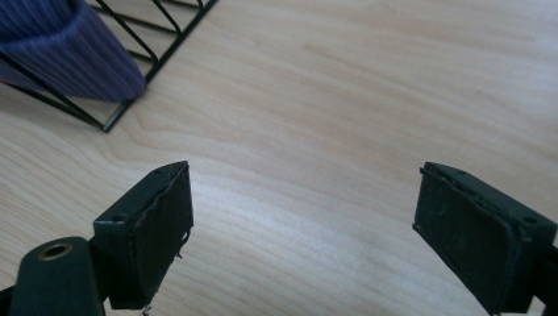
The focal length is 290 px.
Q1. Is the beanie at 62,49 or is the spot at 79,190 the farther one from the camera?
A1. The spot at 79,190.

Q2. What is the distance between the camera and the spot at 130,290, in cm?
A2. 6.7 cm.

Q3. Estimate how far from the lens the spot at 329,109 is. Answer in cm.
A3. 18.3 cm.

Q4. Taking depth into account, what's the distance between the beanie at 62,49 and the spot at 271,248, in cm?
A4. 15.5 cm.

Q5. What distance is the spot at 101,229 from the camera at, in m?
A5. 0.062 m.

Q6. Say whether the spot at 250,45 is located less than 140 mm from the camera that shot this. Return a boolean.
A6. False

